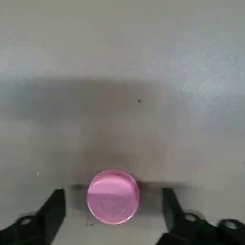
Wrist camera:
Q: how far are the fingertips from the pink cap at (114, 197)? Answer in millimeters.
12 mm
